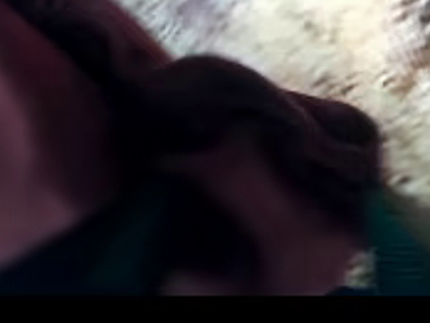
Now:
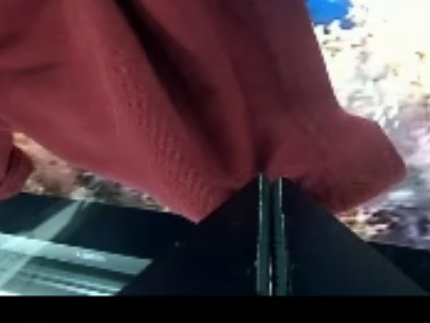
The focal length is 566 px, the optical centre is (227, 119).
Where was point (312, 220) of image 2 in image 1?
on the gripper
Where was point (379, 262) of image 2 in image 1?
on the gripper
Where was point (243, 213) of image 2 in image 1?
on the gripper
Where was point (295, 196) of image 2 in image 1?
on the gripper
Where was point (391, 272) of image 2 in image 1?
on the gripper
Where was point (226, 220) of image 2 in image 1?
on the gripper
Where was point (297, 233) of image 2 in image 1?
on the gripper
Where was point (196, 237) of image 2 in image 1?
on the gripper
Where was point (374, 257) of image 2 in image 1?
on the gripper
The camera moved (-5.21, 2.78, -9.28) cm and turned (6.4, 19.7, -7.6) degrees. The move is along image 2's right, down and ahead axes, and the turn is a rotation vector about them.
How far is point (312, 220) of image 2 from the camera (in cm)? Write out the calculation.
In image 1: it moves with the camera, so can't triangulate
Estimated depth ≈ 13.8 cm
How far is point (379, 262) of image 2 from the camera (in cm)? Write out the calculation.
In image 1: it moves with the camera, so can't triangulate
Estimated depth ≈ 11.5 cm
